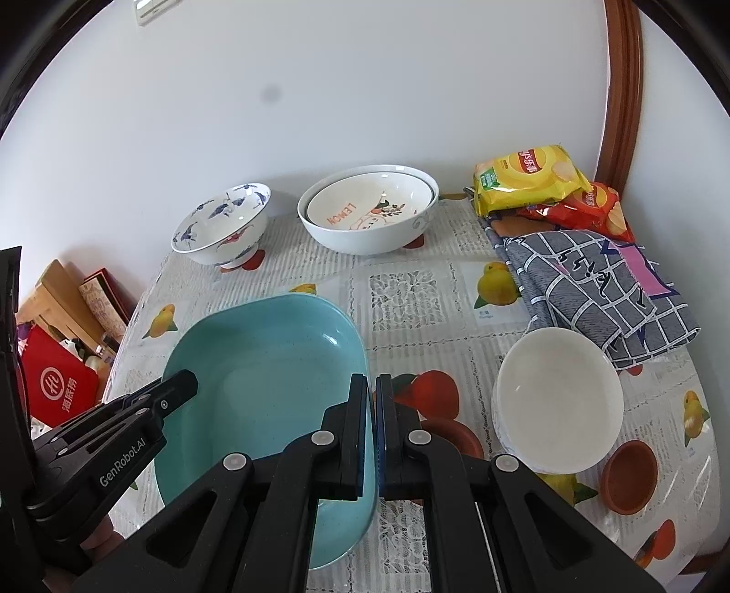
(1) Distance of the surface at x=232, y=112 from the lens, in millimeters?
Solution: roughly 339 millimeters
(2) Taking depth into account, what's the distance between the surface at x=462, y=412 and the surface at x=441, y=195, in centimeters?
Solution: roughly 38.0 centimeters
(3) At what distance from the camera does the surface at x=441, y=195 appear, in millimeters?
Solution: roughly 463 millimeters
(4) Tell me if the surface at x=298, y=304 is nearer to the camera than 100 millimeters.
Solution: no
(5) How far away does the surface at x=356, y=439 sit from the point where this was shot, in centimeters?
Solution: roughly 7.3 centimeters
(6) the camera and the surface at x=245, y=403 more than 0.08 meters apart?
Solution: yes
